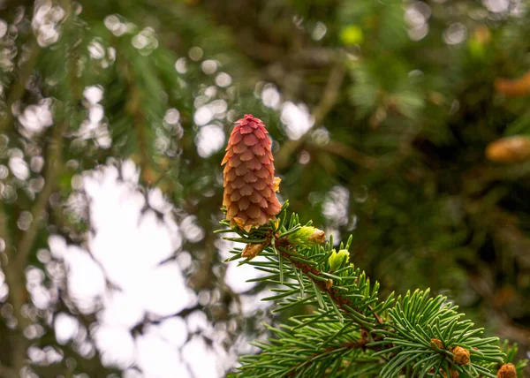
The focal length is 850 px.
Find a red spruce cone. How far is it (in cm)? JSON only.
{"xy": [249, 176], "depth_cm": 31.8}
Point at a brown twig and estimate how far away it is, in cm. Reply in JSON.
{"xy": [321, 284], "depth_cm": 33.9}
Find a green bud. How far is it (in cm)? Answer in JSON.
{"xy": [306, 237], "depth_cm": 32.9}
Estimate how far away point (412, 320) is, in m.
0.352
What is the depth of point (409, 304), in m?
0.355
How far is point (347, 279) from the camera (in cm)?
34.0
